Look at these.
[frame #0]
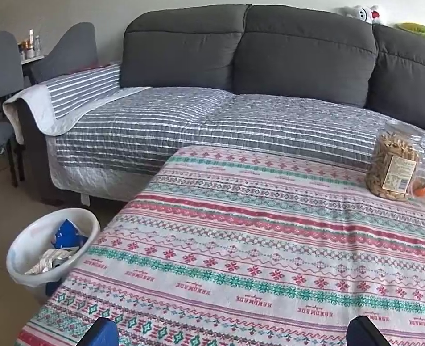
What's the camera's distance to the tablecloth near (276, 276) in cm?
30.9 cm

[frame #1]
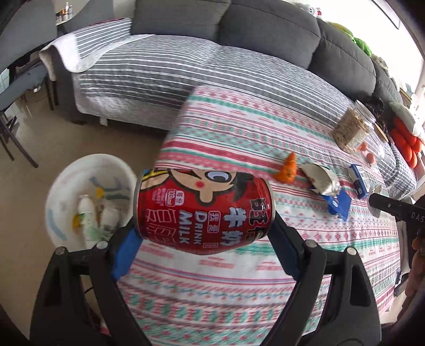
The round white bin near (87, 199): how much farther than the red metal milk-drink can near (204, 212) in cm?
17.4 cm

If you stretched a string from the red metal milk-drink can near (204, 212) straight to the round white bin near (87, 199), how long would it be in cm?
29.4 cm

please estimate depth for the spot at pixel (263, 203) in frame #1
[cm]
9.2 cm

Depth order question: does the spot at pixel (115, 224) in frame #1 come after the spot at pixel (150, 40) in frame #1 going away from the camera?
No

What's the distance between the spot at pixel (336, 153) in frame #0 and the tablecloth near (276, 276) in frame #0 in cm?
39.7 cm

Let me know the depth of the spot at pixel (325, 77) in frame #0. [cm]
97.8 cm

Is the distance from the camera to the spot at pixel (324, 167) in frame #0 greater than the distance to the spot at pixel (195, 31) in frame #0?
No

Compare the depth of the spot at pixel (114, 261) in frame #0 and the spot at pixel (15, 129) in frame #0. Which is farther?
The spot at pixel (15, 129) in frame #0

